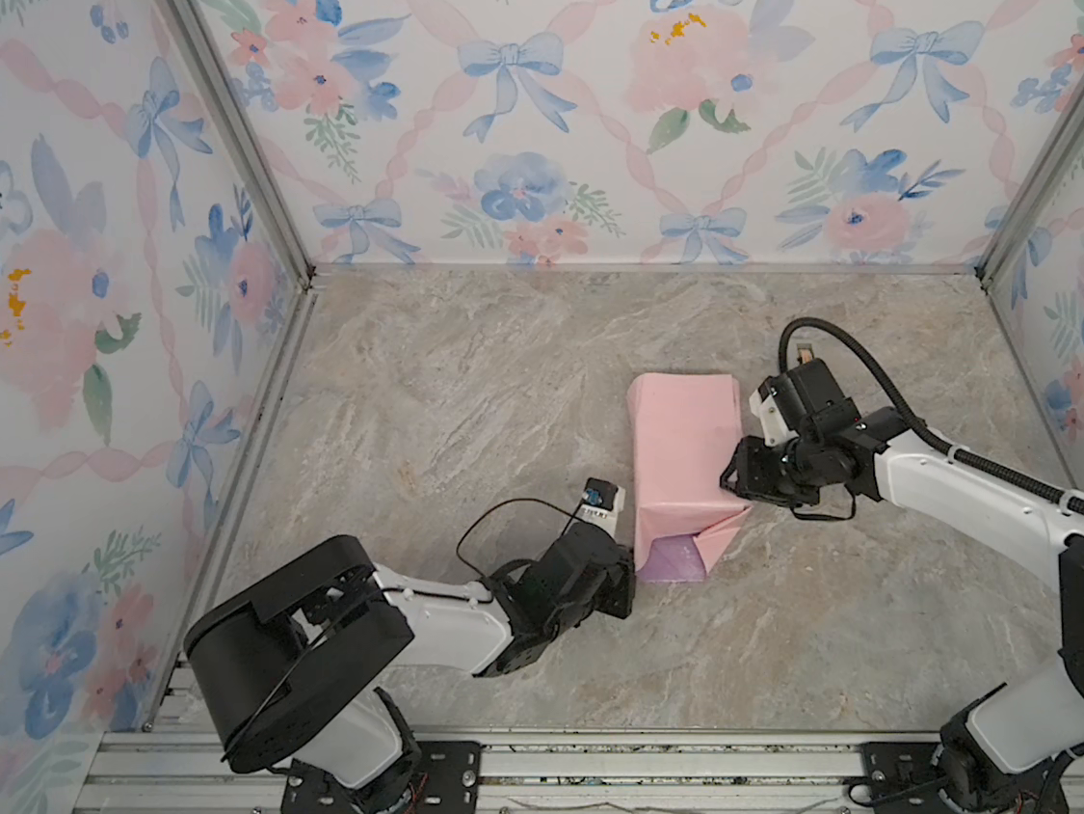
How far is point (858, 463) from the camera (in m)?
0.655
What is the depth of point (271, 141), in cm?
108.8
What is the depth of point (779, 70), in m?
1.014
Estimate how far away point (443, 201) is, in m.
1.175
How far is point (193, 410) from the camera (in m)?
0.958
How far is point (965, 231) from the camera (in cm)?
123.9
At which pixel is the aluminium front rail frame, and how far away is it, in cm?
(102, 784), 76.8 cm
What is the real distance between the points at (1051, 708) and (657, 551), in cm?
46.1
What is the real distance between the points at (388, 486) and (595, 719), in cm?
40.5
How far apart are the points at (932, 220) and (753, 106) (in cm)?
40.3
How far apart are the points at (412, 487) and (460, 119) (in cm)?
53.7
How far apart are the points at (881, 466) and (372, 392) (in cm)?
74.5
